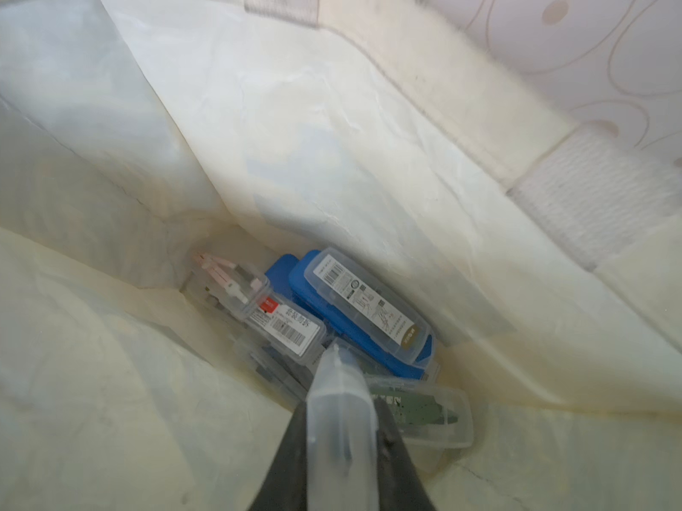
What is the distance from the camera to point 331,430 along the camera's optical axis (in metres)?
0.08

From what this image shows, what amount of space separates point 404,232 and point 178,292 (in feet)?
0.93

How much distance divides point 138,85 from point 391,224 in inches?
7.24

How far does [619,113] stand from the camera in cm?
29.9

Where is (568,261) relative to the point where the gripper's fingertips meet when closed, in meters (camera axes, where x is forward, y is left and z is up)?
(0.007, -0.081, 0.048)

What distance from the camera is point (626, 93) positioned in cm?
28.1

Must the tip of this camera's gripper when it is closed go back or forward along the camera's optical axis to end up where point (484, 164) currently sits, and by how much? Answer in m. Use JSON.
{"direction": "forward", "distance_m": 0.017}

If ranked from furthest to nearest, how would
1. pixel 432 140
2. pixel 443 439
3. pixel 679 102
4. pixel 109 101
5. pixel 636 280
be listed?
pixel 679 102 > pixel 443 439 > pixel 109 101 > pixel 432 140 > pixel 636 280

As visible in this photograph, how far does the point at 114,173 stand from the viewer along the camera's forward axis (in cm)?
22.4

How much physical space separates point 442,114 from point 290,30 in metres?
0.09

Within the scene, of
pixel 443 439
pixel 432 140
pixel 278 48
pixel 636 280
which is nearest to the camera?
pixel 636 280

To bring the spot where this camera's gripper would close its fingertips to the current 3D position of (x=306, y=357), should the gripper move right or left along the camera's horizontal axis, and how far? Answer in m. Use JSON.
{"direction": "left", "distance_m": 0.033}

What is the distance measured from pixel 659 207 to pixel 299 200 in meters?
0.22

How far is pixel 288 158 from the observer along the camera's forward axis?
0.22 m

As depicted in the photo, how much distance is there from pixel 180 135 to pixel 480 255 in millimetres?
227

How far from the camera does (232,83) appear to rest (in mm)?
173

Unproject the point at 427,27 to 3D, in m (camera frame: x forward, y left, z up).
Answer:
(0.112, -0.034, 0.084)

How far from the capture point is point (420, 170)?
0.14 meters

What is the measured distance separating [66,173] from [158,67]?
0.327 feet

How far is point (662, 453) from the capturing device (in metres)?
0.10

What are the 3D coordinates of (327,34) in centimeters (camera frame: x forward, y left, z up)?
(14.1, 0.7, 10.2)

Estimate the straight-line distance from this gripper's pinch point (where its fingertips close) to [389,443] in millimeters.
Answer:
26

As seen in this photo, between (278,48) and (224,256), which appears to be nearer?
(278,48)

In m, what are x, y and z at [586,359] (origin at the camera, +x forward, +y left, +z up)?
(0.121, -0.104, -0.041)

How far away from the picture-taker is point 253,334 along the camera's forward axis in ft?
1.03

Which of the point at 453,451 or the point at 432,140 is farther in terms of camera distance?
the point at 453,451
